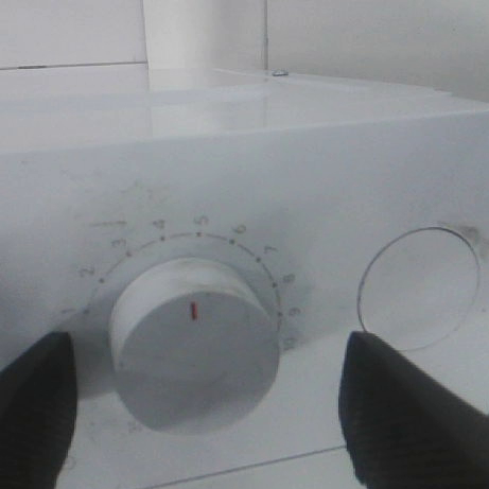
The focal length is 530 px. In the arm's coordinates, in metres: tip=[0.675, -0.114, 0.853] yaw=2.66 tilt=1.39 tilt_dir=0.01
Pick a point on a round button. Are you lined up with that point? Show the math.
Round button: at (421, 285)
Spot straight below the gripper: (211, 370)
Offset right in the image ≈ -0.014 m (as if seen from straight overhead; perspective puts the point's pixel right of the landing spot)
Offset up in the image ≈ -0.002 m
Image right, in the arm's axes = (cos(yaw), sin(yaw)) = (cos(2.66), sin(2.66)) = (-0.886, 0.463)
Image up, in the arm's axes = (-sin(yaw), cos(yaw)) = (-0.463, -0.886)
Move = offset right × image right + offset up × image up = -0.014 × (-0.886, 0.463) + (-0.002) × (-0.463, -0.886) = (0.013, -0.005) m
Goal = tip + move = (0.675, -0.114) + (0.013, -0.005) = (0.688, -0.119) m
Length of the move = √(0.013² + (-0.005)²) = 0.014 m
Lined up (within 0.02 m)? 0.014 < 0.02, so yes
